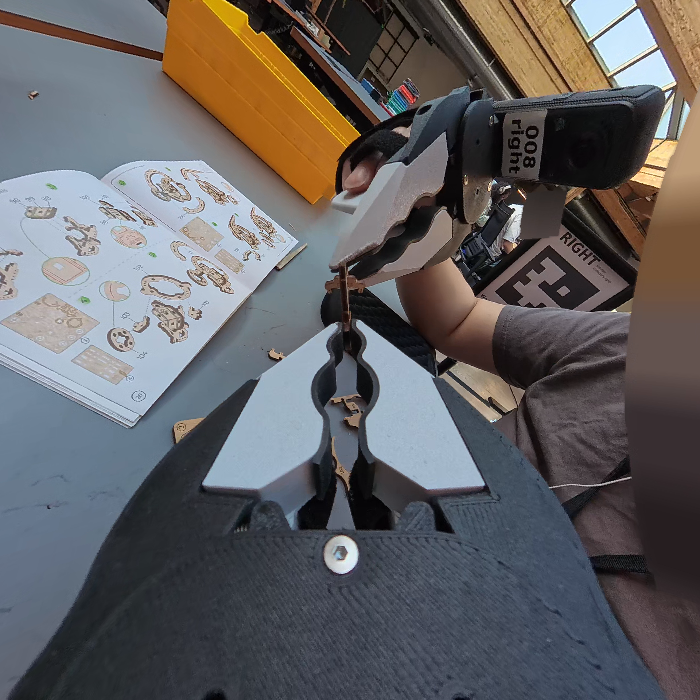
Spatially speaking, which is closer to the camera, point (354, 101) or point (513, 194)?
point (354, 101)

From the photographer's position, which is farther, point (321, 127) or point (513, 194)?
point (513, 194)

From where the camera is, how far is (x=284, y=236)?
1.226ft

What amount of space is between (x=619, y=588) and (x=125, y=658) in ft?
1.110

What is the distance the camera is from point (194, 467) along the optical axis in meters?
0.069

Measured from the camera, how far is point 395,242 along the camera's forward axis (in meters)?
0.176

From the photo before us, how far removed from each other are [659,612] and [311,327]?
1.156 ft

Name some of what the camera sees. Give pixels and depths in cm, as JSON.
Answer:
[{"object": "yellow bin", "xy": [257, 98], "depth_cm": 40.6}, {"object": "open instruction booklet", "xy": [113, 284], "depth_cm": 18.3}, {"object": "small wooden sub-assembly", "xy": [343, 299], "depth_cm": 14.0}, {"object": "grey table", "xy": [94, 113], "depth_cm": 27.3}]

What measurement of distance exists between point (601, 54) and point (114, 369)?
826.2cm

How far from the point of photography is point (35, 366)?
0.471 feet

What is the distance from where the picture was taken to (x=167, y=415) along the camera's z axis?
171mm

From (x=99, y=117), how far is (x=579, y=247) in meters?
0.833

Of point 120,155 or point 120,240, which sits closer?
point 120,240

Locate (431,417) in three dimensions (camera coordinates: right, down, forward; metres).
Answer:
(0.023, 0.019, 0.082)

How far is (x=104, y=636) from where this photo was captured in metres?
0.042

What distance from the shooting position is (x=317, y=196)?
47.9 centimetres

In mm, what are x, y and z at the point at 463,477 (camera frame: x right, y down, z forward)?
(26, 29, 66)

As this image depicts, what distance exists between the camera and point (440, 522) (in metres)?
0.059
